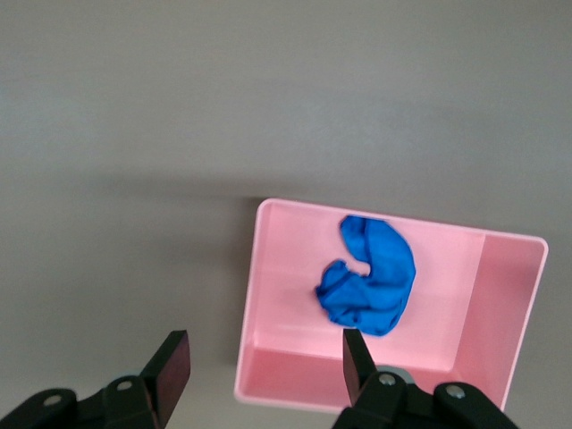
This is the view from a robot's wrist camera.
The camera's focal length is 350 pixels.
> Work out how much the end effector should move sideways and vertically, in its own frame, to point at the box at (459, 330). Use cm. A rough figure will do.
right 27 centimetres, then down 15 centimetres
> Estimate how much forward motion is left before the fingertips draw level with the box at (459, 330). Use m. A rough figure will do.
0.32 metres
